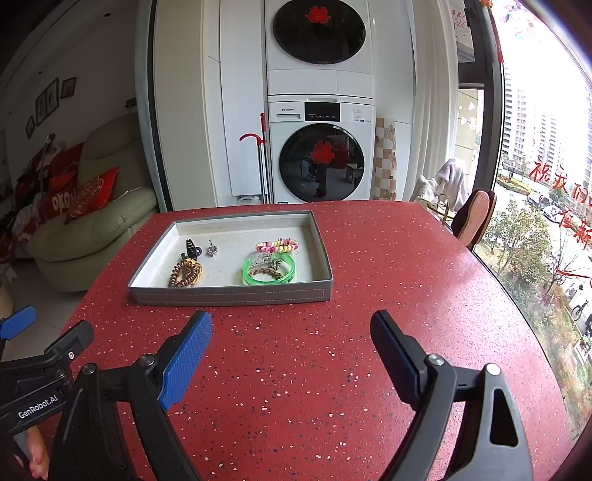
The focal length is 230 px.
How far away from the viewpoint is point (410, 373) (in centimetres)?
6.6

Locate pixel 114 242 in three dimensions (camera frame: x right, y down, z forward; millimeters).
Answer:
(-802, -49, 816)

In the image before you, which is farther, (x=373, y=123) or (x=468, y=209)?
(x=373, y=123)

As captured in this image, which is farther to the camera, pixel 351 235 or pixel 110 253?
pixel 110 253

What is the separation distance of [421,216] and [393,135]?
0.973 meters

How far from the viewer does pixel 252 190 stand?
4.540ft

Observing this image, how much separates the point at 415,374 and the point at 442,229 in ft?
1.655

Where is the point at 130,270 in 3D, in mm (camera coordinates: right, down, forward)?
(-312, 34, 368)

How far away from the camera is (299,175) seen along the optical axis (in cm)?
128.1

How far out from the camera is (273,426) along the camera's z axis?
0.163m

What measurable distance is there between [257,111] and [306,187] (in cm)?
54.5

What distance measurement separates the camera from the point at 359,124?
1098 mm

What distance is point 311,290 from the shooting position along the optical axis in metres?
0.280

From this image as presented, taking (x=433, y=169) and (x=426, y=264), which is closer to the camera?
(x=426, y=264)

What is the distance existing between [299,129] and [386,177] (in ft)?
2.053

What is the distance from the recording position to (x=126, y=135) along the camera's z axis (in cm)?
113.2

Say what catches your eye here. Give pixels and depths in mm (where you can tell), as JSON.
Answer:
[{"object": "pink-and-yellow spiral hair tie", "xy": [276, 245]}, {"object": "red speckled tabletop", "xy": [296, 389], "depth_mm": 196}, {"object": "coiled brown-and-gold spiral hair tie", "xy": [186, 273]}, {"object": "small silver charm", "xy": [212, 249], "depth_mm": 390}, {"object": "translucent green plastic bangle", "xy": [269, 271]}]

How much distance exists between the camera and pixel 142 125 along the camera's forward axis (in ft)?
2.768
